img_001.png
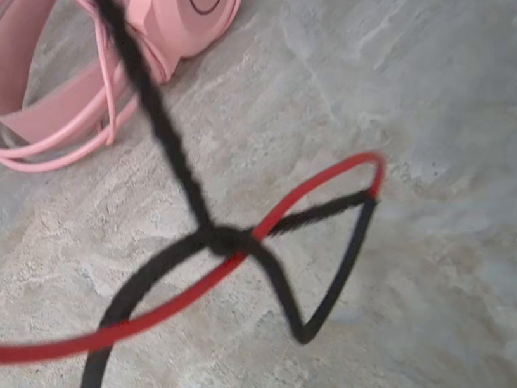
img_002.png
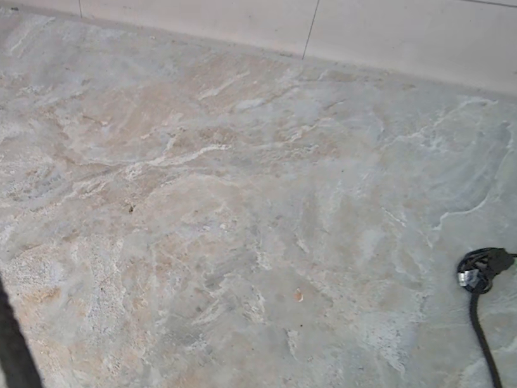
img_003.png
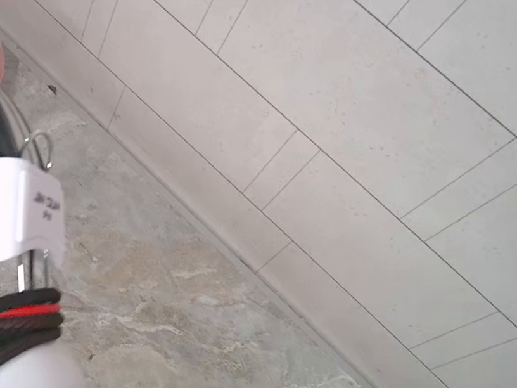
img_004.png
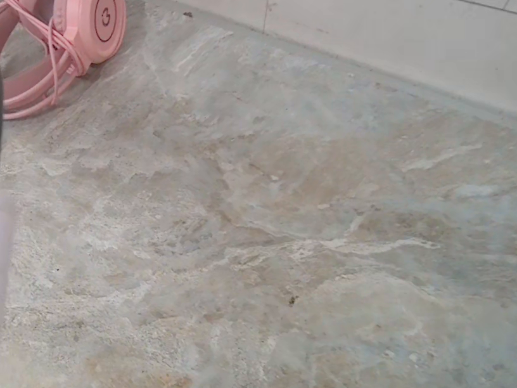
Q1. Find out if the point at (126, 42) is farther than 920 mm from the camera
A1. No

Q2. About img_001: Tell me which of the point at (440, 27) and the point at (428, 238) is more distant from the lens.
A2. point at (440, 27)

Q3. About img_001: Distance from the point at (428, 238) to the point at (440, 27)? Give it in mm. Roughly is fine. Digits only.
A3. 133

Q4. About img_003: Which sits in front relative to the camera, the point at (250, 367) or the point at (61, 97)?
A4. point at (250, 367)

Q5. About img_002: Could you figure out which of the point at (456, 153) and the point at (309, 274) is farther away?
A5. point at (456, 153)

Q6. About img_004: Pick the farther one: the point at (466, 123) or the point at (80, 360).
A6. point at (466, 123)

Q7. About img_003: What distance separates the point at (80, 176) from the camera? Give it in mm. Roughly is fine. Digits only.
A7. 594

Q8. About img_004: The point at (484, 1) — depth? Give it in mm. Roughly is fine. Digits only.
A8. 517

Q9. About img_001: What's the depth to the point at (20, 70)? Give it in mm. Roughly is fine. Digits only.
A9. 327

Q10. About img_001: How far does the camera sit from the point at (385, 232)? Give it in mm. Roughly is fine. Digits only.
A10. 243

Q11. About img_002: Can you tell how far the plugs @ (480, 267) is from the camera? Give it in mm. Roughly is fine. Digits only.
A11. 430

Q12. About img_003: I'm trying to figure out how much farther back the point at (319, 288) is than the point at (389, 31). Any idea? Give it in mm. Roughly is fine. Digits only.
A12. 168

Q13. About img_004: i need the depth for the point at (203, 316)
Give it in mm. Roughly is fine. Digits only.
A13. 363

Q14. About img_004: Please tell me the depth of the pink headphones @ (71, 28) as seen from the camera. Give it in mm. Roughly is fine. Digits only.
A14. 489

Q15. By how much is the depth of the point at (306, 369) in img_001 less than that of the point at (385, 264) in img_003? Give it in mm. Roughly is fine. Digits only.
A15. 427

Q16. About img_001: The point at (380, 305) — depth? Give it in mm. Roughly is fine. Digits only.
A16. 223

